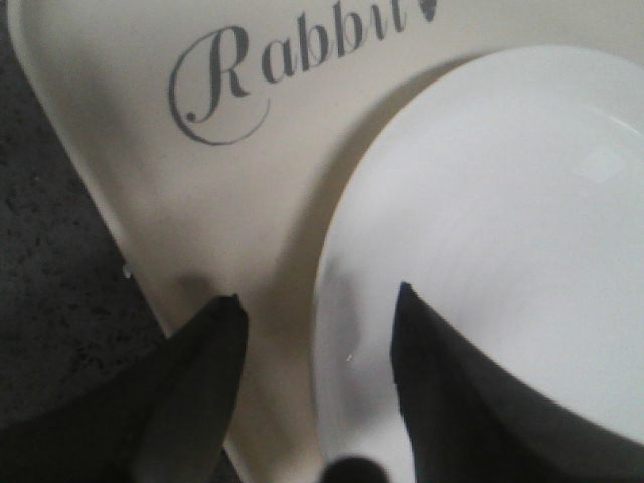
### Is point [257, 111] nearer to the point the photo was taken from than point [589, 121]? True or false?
true

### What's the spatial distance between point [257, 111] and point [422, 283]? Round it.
0.07 m

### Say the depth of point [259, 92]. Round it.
0.15 m

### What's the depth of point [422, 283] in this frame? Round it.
0.16 m

